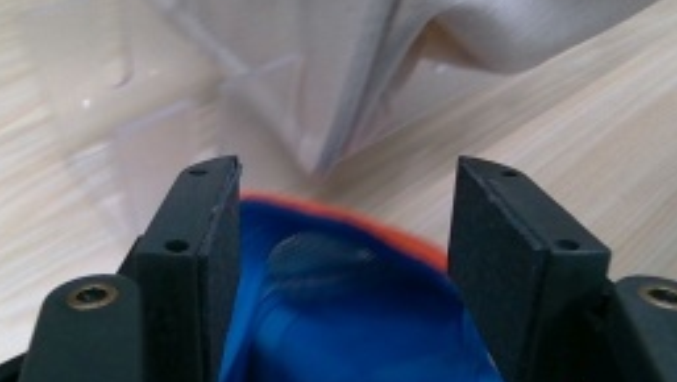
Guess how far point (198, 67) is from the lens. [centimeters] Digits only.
24.8
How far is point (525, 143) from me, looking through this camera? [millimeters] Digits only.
270
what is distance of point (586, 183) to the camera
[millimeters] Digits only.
258
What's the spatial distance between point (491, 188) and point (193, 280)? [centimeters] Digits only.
5.2
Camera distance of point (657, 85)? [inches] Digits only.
12.3
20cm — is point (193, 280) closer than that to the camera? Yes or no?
yes
